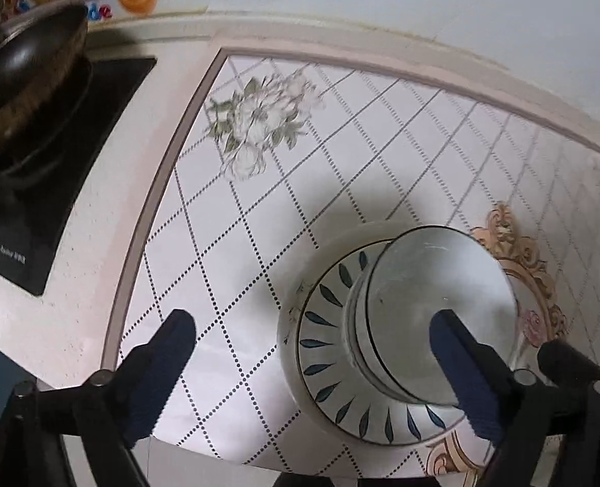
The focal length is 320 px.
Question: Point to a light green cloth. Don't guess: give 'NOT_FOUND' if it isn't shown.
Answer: NOT_FOUND

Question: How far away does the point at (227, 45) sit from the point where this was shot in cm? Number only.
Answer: 41.9

